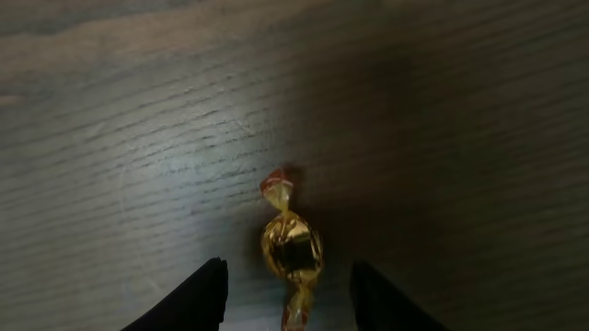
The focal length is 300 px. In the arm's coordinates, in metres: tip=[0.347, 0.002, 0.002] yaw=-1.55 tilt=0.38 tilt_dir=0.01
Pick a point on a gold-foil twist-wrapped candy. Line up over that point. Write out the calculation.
Gold-foil twist-wrapped candy: pixel (290, 247)
Where the gripper would land: (293, 260)
Error right in the image ≈ -0.001 m
Error up in the image ≈ 0.005 m
Image right, in the arm's axes = (cos(yaw), sin(yaw)) = (cos(-1.55), sin(-1.55)) = (0.021, -1.000)
Image up, in the arm's axes = (-sin(yaw), cos(yaw)) = (1.000, 0.021)
Move = error right × image right + error up × image up = -0.001 × (0.021, -1.000) + 0.005 × (1.000, 0.021) = (0.005, 0.001) m
Target = tip + move = (0.347, 0.002) + (0.005, 0.001) = (0.352, 0.003) m
Length of the move = √(0.005² + 0.001²) = 0.005 m
Already lined up (within 0.02 m)? 0.005 < 0.02, so yes
